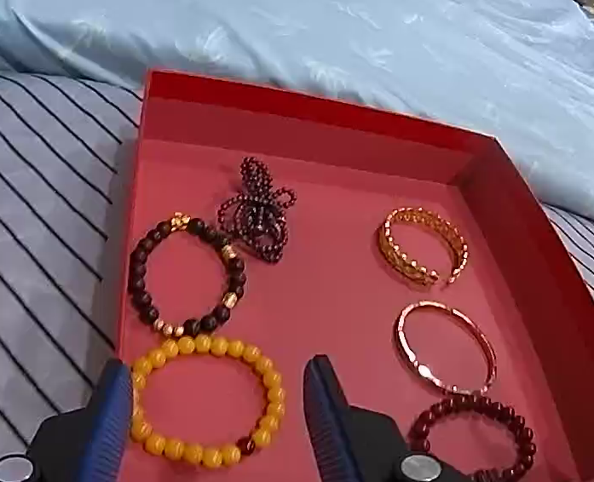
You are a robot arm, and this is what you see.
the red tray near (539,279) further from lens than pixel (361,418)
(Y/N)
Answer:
Y
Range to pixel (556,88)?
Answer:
53.6 cm
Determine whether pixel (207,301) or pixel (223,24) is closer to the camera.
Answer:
pixel (207,301)
